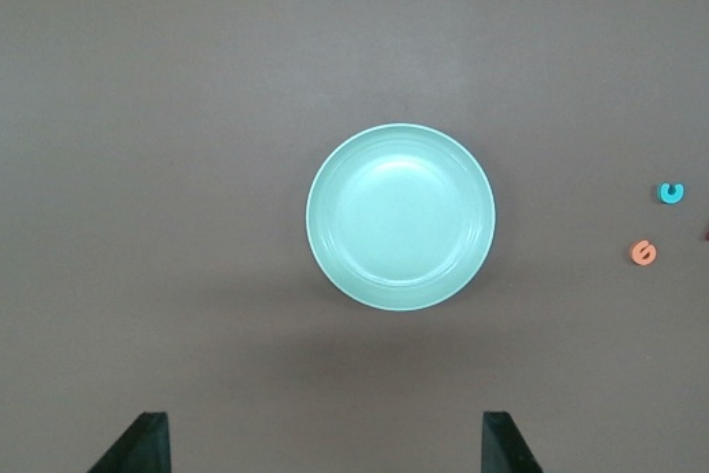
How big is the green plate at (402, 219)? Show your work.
True span ≈ 19.7 cm
Opposite edges: (333, 284), (466, 151)
Apparent span = sqrt((466 - 333)^2 + (284 - 151)^2) = 188 px
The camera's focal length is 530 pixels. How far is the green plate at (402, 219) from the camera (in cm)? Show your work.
Depth = focal length * true span / apparent span = 530 * 19.7 / 188 = 55.5 cm
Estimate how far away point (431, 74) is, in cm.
56.1
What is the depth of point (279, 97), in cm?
56.6
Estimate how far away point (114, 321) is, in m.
0.597
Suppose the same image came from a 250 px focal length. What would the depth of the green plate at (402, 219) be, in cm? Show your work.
Depth = focal length * true span / apparent span = 250 * 19.7 / 188 = 26.2 cm
